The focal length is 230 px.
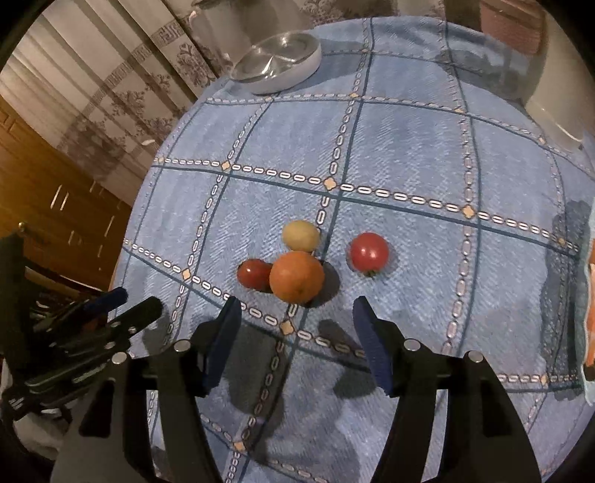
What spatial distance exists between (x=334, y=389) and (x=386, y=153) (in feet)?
0.683

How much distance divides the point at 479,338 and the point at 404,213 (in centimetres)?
12.1

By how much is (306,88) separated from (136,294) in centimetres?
35.6

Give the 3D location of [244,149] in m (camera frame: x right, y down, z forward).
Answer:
(-0.059, -0.110, 0.249)

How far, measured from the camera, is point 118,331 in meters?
0.109

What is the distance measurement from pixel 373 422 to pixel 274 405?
0.082 metres

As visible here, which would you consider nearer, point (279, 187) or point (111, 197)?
point (279, 187)

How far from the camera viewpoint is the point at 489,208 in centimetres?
14.4

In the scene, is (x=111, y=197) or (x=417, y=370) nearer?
(x=417, y=370)

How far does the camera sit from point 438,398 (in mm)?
117

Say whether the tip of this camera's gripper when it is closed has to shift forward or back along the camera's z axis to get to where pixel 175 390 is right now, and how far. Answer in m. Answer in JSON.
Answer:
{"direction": "back", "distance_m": 0.075}

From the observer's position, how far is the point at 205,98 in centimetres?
32.0

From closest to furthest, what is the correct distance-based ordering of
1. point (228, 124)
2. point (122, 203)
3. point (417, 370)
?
point (417, 370) → point (228, 124) → point (122, 203)

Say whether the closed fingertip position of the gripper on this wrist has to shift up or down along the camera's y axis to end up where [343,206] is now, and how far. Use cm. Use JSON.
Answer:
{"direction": "up", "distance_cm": 6.8}

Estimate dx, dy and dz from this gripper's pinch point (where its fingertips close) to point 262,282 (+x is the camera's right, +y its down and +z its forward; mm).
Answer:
(-27, -5, 51)

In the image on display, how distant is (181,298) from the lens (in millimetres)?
220

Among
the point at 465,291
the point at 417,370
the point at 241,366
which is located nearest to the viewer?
the point at 417,370

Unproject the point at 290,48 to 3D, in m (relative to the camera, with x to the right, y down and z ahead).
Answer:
(-0.007, -0.301, 0.259)

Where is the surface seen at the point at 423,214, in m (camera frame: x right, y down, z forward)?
(0.105, -0.023, 0.166)

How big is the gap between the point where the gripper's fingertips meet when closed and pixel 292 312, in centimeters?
5.4

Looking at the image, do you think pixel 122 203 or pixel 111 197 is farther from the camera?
pixel 122 203

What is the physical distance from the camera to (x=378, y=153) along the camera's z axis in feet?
0.634

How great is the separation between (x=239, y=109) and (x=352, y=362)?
13.43 inches

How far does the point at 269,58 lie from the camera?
26.9cm

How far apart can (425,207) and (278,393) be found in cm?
19.7

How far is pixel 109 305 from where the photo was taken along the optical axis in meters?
0.170

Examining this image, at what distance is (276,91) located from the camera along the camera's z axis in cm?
28.0
